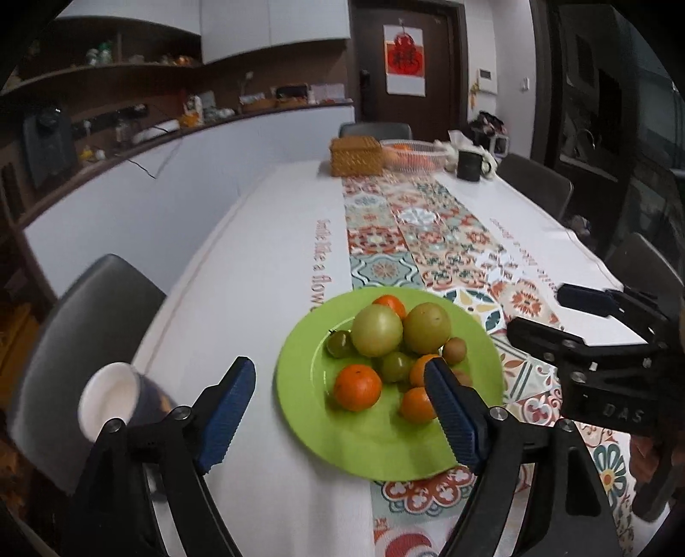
How far away does the spot at (396, 376) sit from the point where this was shot?
A) 46.3 centimeters
B) 22.5 centimeters
B

How far off is the spot at (558, 335) from the spot at (421, 352)?
A) 9.1 centimeters
B) 14.8 centimeters
C) 5.6 centimeters
D) 24.0 centimeters
B

Quick one: the spot at (355, 439) or the spot at (421, 352), which is farther out from the camera?
A) the spot at (421, 352)
B) the spot at (355, 439)
A

Find the distance between the spot at (171, 118) and the camera.
A) 222.1 centimeters
B) 131.0 centimeters
C) 376.6 centimeters
B

